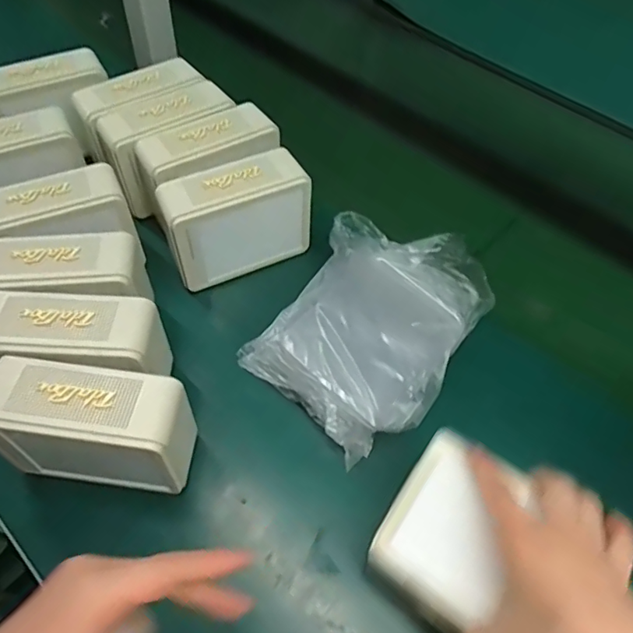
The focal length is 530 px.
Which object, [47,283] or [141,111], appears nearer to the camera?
[47,283]

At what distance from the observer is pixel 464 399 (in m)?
0.637

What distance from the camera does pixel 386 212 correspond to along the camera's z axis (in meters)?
0.803

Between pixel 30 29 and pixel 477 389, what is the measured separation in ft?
3.234

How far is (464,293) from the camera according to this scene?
0.515m

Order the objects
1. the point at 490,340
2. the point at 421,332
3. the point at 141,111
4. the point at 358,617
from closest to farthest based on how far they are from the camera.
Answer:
the point at 358,617
the point at 421,332
the point at 141,111
the point at 490,340

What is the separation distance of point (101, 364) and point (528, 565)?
0.991ft

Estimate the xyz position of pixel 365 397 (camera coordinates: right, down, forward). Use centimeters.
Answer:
(3.9, 6.4, 42.1)

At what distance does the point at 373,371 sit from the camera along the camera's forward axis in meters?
0.432

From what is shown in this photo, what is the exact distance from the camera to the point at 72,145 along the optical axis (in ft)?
1.670

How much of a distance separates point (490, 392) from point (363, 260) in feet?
0.829

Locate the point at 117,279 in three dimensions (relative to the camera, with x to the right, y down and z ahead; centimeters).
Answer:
(-16.0, -3.0, 41.8)

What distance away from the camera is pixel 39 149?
50.3 centimetres

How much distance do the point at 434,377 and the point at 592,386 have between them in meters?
0.263

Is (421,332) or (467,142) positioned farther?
(467,142)

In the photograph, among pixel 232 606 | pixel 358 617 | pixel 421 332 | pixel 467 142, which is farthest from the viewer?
pixel 467 142

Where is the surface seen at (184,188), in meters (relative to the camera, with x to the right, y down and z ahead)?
(-0.118, -0.114, 0.463)

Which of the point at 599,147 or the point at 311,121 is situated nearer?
the point at 311,121

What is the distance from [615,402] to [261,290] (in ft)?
1.342

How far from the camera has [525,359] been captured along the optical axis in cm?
63.4

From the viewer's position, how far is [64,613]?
23.9cm

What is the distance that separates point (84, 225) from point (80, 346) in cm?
13.6

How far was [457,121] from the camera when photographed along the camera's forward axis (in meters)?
0.833
